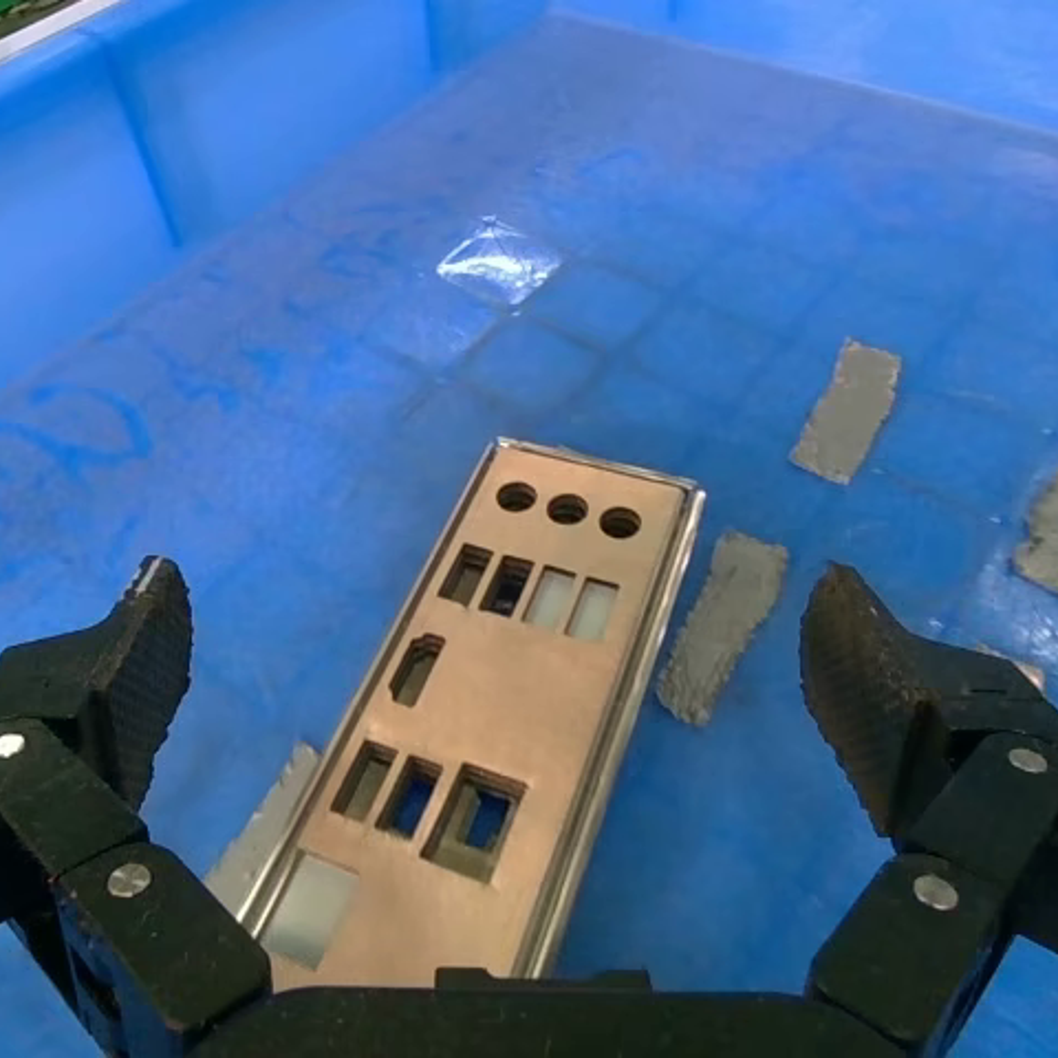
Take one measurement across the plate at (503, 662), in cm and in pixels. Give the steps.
Physical size ≈ 5.2 cm
Edges: (360, 690), (614, 777)
Apparent size = √((614 - 360)² + (777 - 690)²) = 268 px
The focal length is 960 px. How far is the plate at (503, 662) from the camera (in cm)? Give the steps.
Depth = focal length × physical size / apparent size = 960 × 5.2 / 268 = 18.6 cm
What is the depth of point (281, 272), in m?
0.306
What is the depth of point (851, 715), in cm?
13.8
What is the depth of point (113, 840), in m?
0.092
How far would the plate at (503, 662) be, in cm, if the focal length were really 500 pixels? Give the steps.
Depth = focal length × physical size / apparent size = 500 × 5.2 / 268 = 9.7 cm
